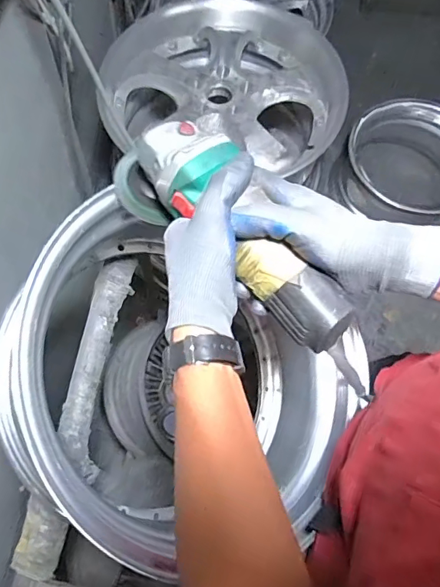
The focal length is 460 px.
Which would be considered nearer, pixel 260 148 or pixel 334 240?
pixel 334 240

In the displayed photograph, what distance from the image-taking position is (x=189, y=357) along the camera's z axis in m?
0.325

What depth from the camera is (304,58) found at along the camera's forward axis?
940mm

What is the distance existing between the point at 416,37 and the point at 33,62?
1411mm

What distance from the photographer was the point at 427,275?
37.4 centimetres

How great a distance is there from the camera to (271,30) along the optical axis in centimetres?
97.3

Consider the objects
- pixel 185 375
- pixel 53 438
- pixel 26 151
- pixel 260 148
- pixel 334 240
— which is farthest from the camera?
pixel 260 148

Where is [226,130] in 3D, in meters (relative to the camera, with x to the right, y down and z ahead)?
(0.006, -0.302, 0.874)

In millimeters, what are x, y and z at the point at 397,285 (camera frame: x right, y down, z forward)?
(137, -5, 385)

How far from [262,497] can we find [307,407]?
12.75 inches

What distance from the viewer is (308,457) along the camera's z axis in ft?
1.803

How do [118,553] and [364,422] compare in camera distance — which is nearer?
[118,553]

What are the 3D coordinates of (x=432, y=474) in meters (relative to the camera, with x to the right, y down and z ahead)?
(0.116, 0.101, 0.269)

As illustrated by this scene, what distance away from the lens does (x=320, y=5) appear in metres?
1.235

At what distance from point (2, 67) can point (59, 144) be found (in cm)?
20.6

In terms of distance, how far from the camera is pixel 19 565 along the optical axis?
0.488m

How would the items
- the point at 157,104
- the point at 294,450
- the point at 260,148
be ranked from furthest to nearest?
the point at 157,104
the point at 260,148
the point at 294,450

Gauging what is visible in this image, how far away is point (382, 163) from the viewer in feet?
5.046

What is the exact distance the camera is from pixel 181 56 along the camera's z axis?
40.28 inches

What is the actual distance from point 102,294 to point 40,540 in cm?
31.2

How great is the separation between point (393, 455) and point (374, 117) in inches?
51.33

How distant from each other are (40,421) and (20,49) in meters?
0.571

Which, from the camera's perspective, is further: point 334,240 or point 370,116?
point 370,116
